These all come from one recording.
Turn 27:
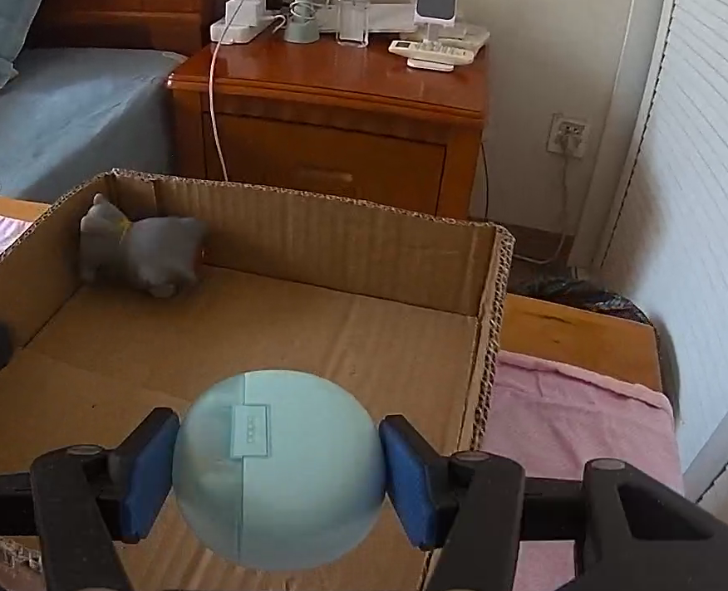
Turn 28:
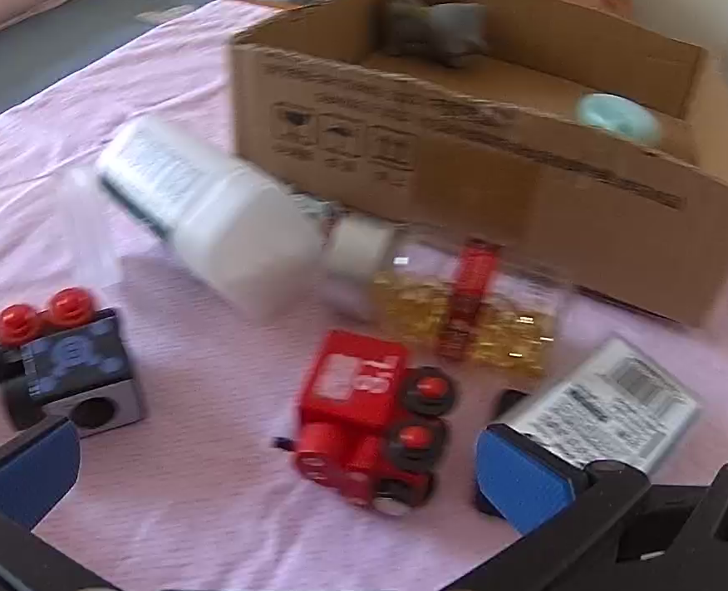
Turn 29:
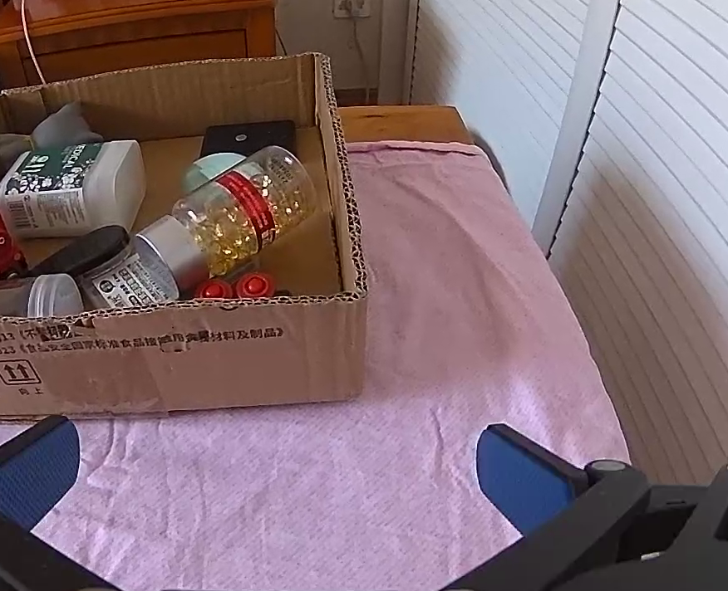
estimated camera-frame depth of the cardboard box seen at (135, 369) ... 10 inches
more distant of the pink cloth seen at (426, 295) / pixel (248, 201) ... the pink cloth seen at (426, 295)
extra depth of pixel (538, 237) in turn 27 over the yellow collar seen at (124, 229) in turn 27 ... 41 inches
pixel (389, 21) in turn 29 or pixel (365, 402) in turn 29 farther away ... pixel (389, 21) in turn 29
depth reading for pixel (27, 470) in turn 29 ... 4 inches
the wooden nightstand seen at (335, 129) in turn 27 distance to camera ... 34 inches
